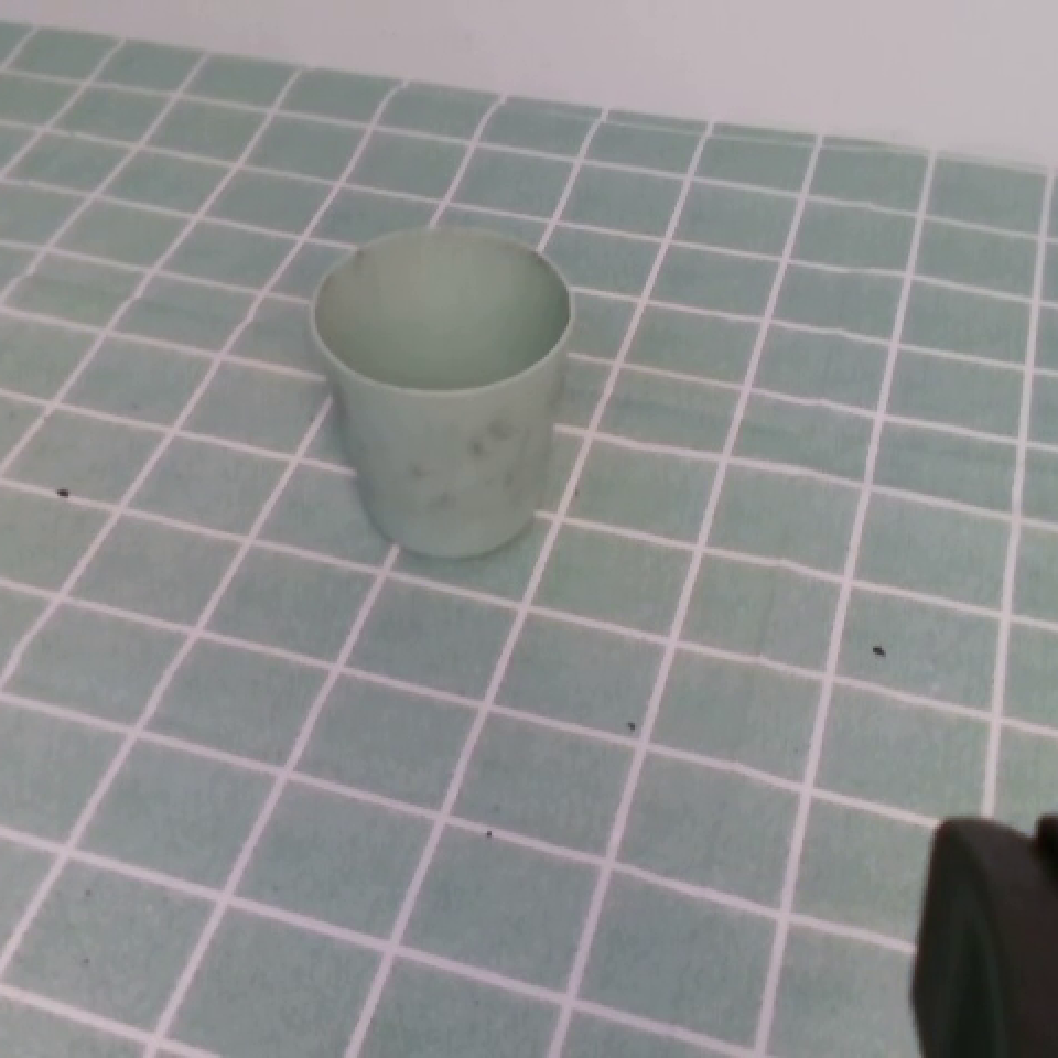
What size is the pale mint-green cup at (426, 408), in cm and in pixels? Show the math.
Actual span ≈ 10.3 cm
Opposite edges: (403, 546), (456, 231)
Apparent span = √((456 − 403)² + (546 − 231)²) = 319 px
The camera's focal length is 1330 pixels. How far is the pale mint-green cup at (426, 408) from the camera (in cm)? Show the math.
Distance from the camera = focal length × actual span ÷ apparent span = 1330 × 10.3 ÷ 319 = 42.9 cm
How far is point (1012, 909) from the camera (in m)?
0.10
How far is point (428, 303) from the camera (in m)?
0.43
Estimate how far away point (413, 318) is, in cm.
43.2
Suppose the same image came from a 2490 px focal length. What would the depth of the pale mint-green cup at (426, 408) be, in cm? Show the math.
Distance from the camera = focal length × actual span ÷ apparent span = 2490 × 10.3 ÷ 319 = 80.4 cm
